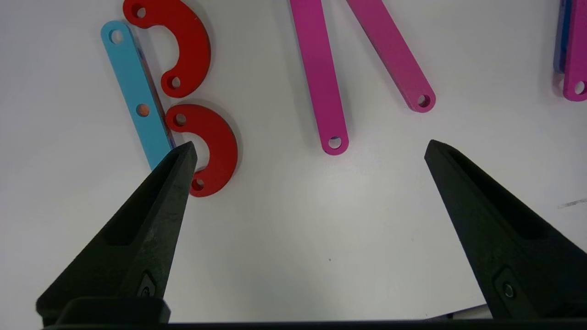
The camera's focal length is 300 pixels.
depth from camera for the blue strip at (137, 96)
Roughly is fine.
about 8 in
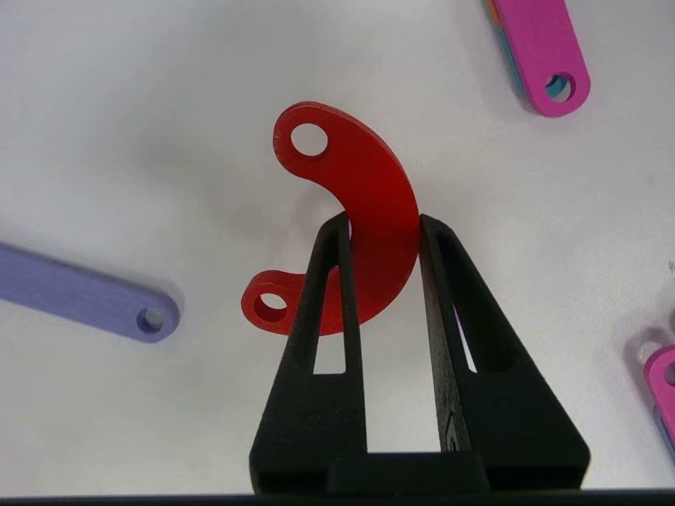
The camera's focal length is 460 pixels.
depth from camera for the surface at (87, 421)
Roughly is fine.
about 7 in
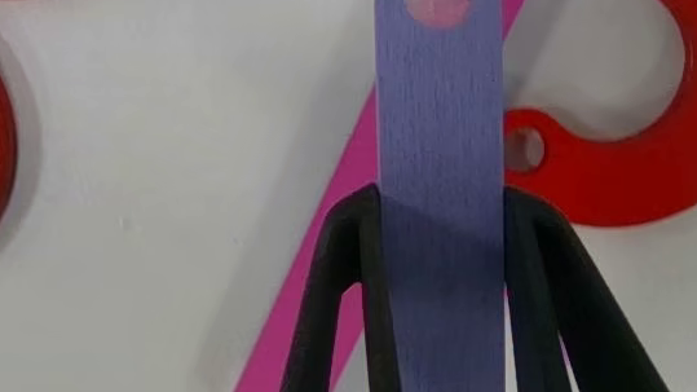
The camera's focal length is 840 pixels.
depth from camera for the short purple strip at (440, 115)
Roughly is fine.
about 5 in
